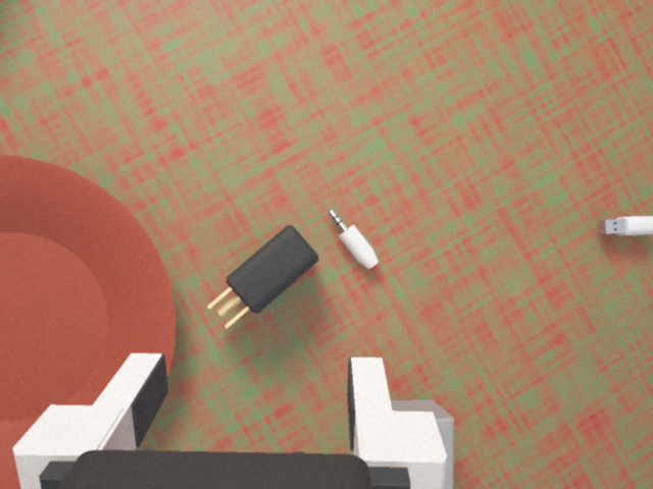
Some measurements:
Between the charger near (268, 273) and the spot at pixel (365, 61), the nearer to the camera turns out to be the charger near (268, 273).
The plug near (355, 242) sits 10.3 inches from the camera.
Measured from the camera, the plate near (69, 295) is 9.9 inches away.
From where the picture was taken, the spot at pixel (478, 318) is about 11.0 inches away.
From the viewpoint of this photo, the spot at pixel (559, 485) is 11.1 inches away.
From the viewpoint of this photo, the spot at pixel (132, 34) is 10.4 inches away.
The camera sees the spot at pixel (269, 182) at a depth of 10.6 inches.
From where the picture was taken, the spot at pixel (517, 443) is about 11.0 inches away.
